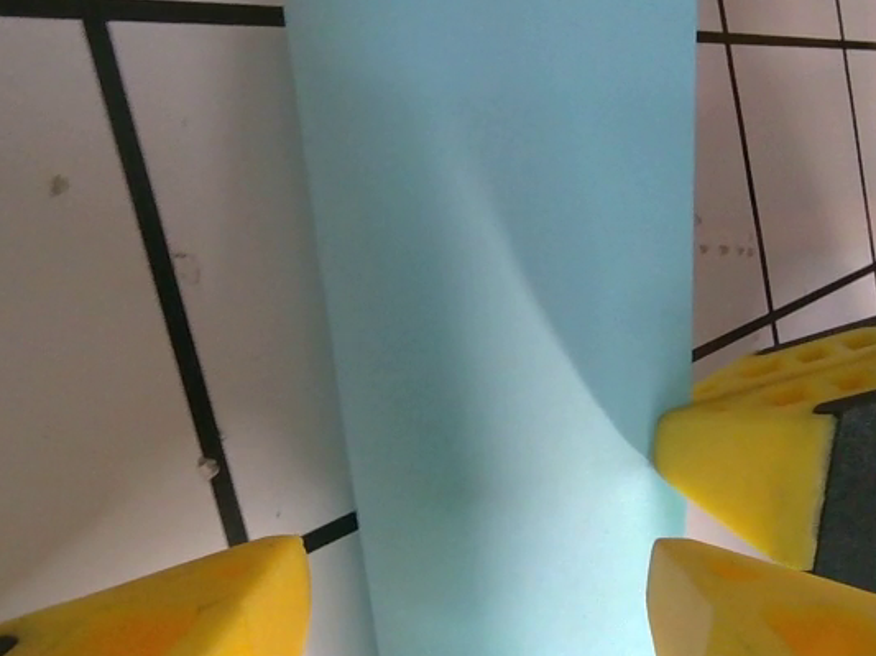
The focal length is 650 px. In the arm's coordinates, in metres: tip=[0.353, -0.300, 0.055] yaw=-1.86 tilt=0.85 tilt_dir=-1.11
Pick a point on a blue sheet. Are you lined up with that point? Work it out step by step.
Blue sheet: at (446, 97)
Spot straight below the gripper: (331, 519)
Offset right in the image ~ 0.011 m
Offset up in the image ~ 0.081 m
Image right, in the arm's axes = (cos(yaw), sin(yaw)) = (cos(-1.86), sin(-1.86)) = (-0.285, -0.958)
Image up, in the arm's axes = (-sin(yaw), cos(yaw)) = (0.958, -0.285)
Move = offset right * image right + offset up * image up = 0.011 * (-0.285, -0.958) + 0.081 * (0.958, -0.285) = (0.074, -0.034) m
Target = tip + move = (0.353, -0.300) + (0.074, -0.034) = (0.427, -0.334) m
Distance to move = sqrt(0.074**2 + (-0.034)**2) = 0.081 m
Lined up (within 0.02 m)? 0.081 >= 0.02, so no
